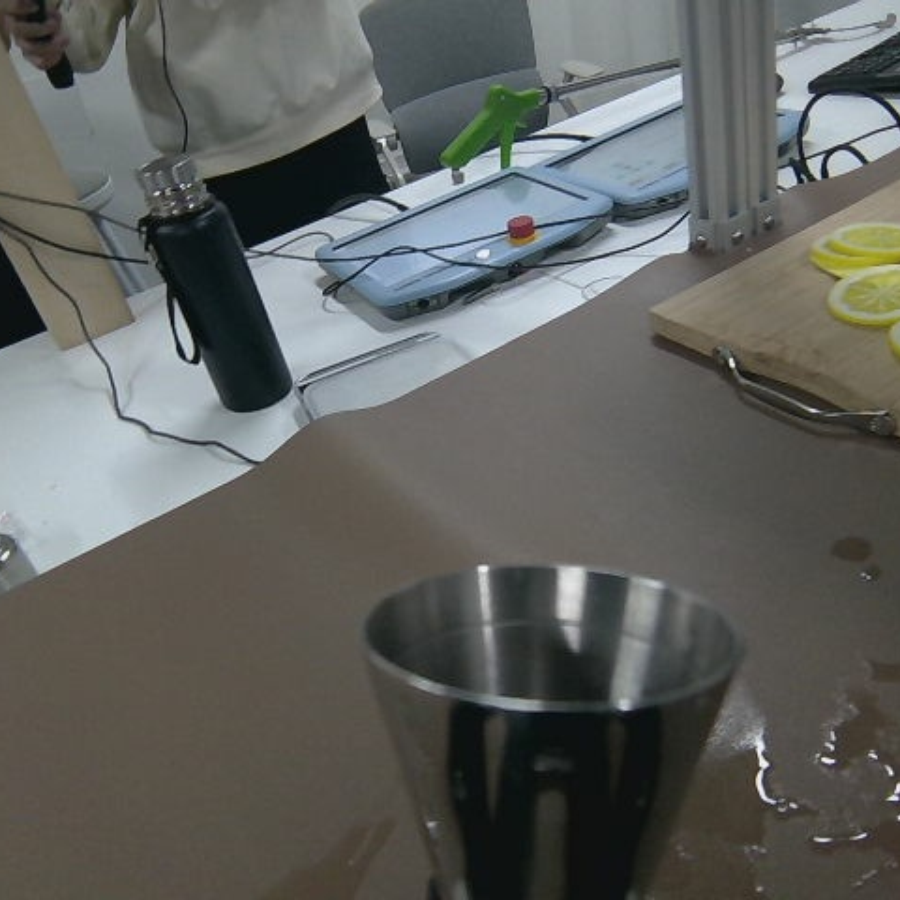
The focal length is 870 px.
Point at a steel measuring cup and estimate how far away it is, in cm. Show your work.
Location: (554, 752)
Edge pixels: (389, 732), (709, 732)
Apparent size = 709 − 389 = 320 px
True size ≈ 6.6 cm
Depth = focal length × true size ÷ apparent size = 870 × 6.6 ÷ 320 = 17.9 cm
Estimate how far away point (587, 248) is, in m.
0.955
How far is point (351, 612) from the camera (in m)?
0.414
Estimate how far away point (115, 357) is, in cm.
97.7
